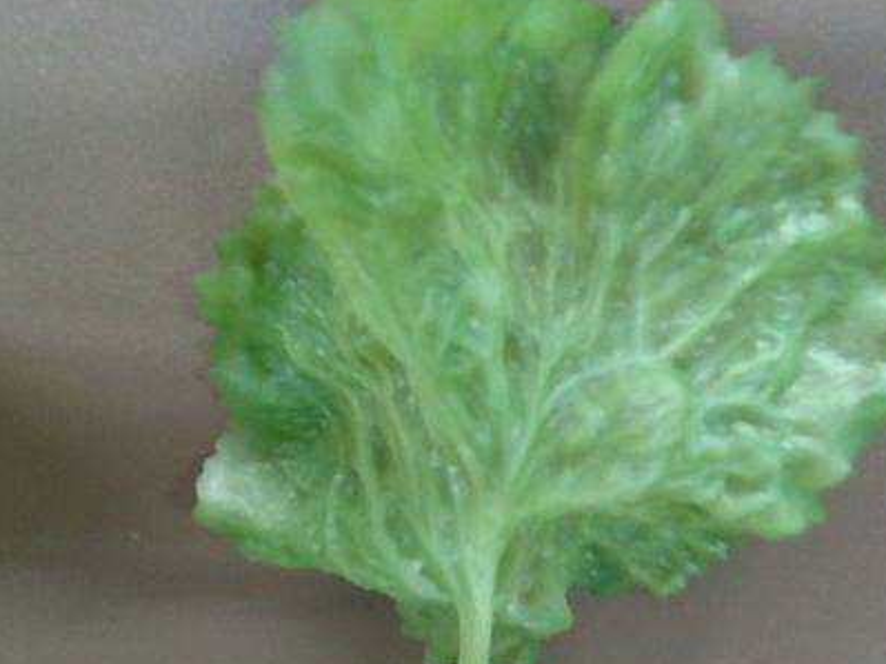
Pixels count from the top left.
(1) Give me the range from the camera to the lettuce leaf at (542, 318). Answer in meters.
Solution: roughly 0.129 m
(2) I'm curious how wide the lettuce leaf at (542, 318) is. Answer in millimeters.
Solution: roughly 105 mm
